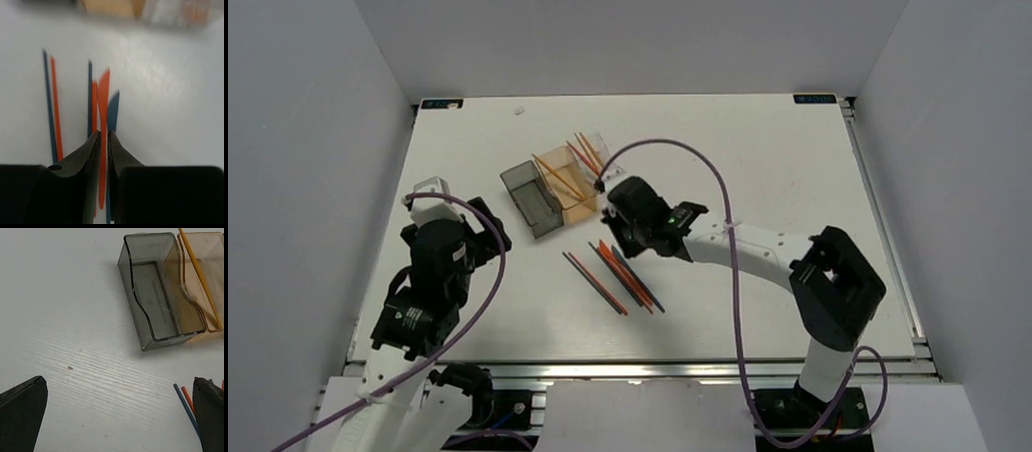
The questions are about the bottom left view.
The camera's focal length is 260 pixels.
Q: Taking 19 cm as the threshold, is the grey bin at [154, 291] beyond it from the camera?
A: Yes.
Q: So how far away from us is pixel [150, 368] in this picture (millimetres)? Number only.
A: 388
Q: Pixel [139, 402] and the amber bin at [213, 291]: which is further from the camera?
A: amber bin at [213, 291]
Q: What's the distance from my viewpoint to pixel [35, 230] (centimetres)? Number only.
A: 42.5
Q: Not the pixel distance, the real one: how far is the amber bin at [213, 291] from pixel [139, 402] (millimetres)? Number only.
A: 235
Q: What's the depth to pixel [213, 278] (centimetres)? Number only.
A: 44.8
